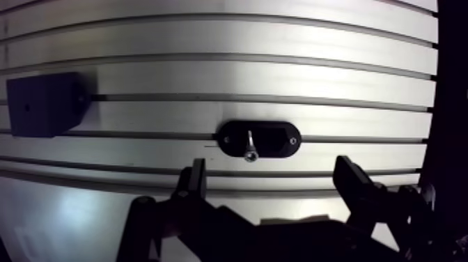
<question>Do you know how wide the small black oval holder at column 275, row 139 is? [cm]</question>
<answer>About 4.4 centimeters.</answer>
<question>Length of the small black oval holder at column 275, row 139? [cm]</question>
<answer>That's around 10.7 centimeters.</answer>
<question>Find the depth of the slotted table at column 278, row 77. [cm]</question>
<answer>The camera is 31.7 centimeters from the slotted table at column 278, row 77.</answer>
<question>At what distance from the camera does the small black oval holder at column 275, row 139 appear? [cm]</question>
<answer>Its depth is about 31.7 centimeters.</answer>
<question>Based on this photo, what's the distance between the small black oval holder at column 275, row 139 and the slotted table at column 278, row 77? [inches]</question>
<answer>Roughly 2.9 inches.</answer>
